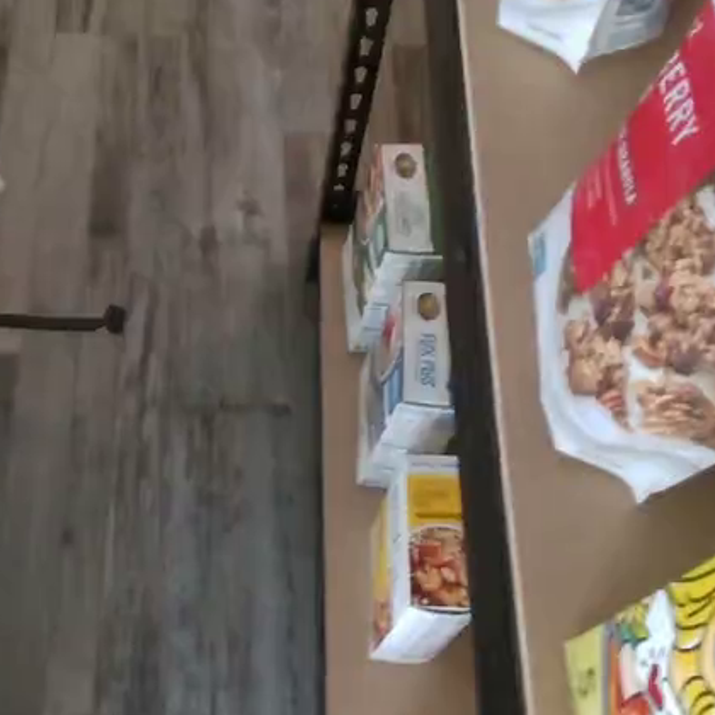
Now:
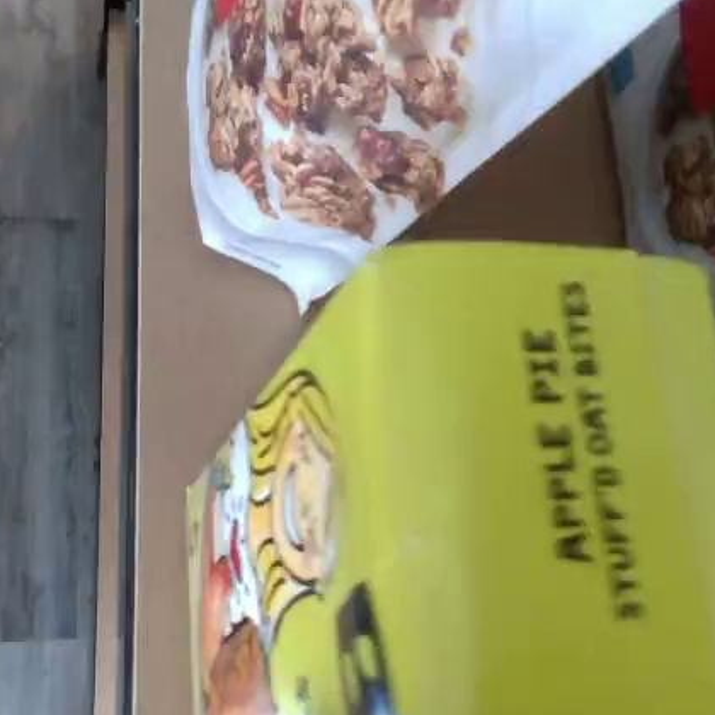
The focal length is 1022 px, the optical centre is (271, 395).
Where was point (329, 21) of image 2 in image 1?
[701, 303]
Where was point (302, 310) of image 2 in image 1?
[639, 500]
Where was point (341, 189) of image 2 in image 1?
[695, 413]
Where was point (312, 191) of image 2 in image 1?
[670, 414]
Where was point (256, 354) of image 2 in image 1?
[606, 536]
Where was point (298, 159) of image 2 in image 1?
[662, 391]
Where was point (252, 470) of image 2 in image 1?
[678, 627]
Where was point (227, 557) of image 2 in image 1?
[644, 693]
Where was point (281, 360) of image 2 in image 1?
[626, 540]
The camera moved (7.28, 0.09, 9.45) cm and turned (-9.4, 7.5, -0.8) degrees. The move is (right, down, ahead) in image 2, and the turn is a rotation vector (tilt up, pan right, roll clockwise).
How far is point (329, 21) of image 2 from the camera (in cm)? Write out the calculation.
In image 1: (701, 303)
Lens distortion: small
Corrected for the turn = (701, 303) rotated by (9.4, -7.5, 0.8) degrees = (562, 143)
Disparity in x = 562 - 329 = 233 px
Pixels from centre = 562 - 271 = 291 px
Depth = (focal length * move right - pixels from centre * move ahead) / disparity = (1022 * 7.28 - 291 * 9.45) / 233 = (7440.16 - 2749.95) / 233 = 4690.21 / 233 = 20.1 cm
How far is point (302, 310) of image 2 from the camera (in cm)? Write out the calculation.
In image 1: (639, 500)
Lens distortion: small
Corrected for the turn = (639, 500) rotated by (9.4, -7.5, 0.8) degrees = (492, 335)
Disparity in x = 492 - 302 = 190 px
Pixels from centre = 492 - 271 = 221 px
Depth = (focal length * move right - pixels from centre * move ahead) / disparity = (1022 * 7.28 - 221 * 9.45) / 190 = (7440.16 - 2088.45) / 190 = 5351.71 / 190 = 28.2 cm
